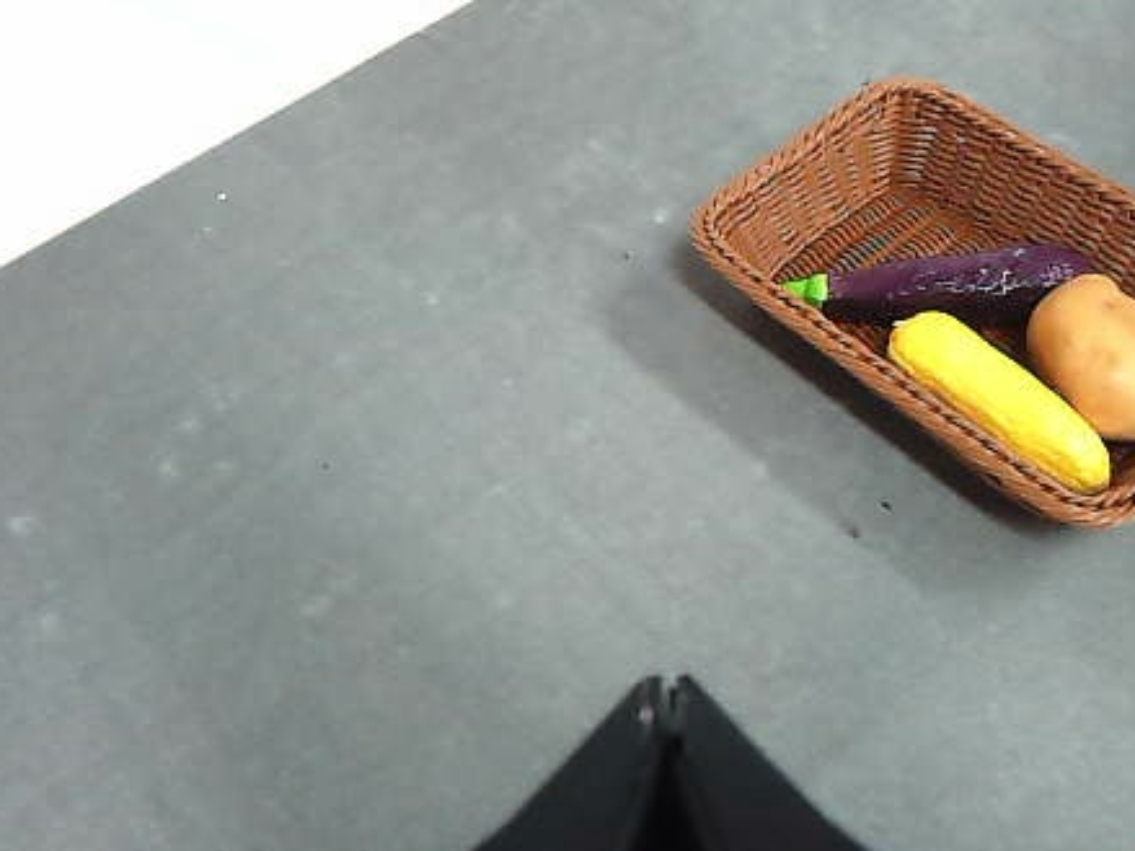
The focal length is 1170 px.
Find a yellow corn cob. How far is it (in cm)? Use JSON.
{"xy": [937, 347], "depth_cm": 60.9}
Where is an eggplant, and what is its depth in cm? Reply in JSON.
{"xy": [988, 288], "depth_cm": 64.7}
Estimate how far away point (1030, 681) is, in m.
0.56
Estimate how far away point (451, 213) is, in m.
0.78
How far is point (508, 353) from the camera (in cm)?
70.1
